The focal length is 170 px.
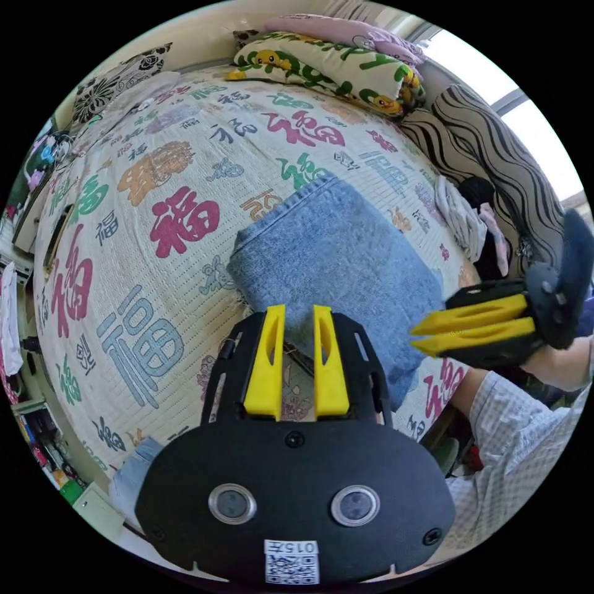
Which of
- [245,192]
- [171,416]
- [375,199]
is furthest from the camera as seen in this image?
[375,199]

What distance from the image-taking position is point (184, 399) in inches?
7.72

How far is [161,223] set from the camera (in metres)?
0.217

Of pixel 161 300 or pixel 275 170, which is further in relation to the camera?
pixel 275 170

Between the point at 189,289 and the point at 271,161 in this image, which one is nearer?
the point at 189,289

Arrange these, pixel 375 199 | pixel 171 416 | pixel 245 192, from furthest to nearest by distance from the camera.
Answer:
pixel 375 199
pixel 245 192
pixel 171 416

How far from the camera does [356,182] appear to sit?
32.3 centimetres

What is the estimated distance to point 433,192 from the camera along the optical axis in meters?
0.437

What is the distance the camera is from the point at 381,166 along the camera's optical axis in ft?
1.203

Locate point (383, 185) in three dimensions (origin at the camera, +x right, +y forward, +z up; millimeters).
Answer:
(214, 350, 297)

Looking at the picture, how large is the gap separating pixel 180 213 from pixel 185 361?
0.777 feet

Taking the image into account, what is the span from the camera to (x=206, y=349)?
0.708 feet

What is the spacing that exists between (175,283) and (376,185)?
0.464 metres

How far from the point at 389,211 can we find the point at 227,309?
39.2 centimetres

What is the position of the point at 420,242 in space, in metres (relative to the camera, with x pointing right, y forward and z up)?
(0.298, 0.352, 0.149)

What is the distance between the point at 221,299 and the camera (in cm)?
23.0

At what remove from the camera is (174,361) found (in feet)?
0.662

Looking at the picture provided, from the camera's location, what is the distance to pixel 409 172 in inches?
16.20

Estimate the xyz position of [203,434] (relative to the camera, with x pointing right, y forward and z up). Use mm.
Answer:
(-34, 45, -46)

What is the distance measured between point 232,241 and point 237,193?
0.096m

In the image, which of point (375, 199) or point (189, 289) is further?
point (375, 199)

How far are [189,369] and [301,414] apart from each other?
0.179 meters

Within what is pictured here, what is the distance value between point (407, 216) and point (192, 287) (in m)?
0.482
